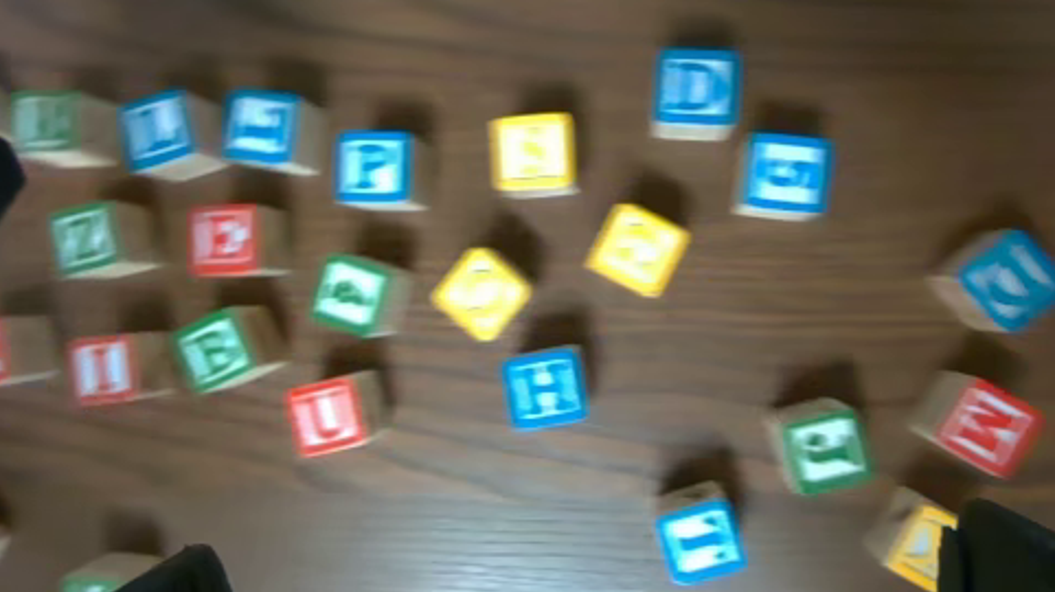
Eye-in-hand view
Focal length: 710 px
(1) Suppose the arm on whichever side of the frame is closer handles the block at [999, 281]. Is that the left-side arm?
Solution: no
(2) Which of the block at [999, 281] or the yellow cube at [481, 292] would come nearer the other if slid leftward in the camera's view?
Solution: the block
